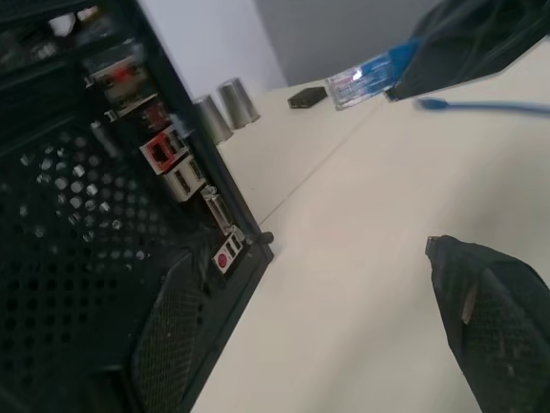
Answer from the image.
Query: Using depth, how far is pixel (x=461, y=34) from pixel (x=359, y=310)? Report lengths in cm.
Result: Somewhere around 16.5 cm.
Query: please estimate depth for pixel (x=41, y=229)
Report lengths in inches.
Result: Roughly 6.5 in from the viewpoint.
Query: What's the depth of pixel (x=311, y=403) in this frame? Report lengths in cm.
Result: Its depth is about 18.4 cm.
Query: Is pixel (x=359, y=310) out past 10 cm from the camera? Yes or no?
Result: yes
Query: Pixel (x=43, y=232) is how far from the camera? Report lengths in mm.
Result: That's 166 mm.
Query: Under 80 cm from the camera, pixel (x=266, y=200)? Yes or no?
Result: yes
